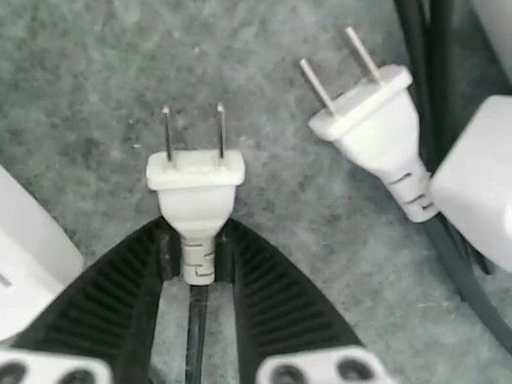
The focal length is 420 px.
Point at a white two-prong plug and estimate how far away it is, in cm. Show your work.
Position in the image: (193, 182)
Edge pixels: (146, 176), (233, 202)
Size in the image = √((233 − 146)² + (202 − 176)²) = 91 px
Actual size ≈ 2.4 cm
Depth = focal length × actual size ÷ size in the image = 420 × 2.4 ÷ 91 = 11.1 cm
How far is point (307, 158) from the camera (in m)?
0.11
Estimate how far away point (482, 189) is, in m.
0.09
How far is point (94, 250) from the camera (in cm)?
12.3
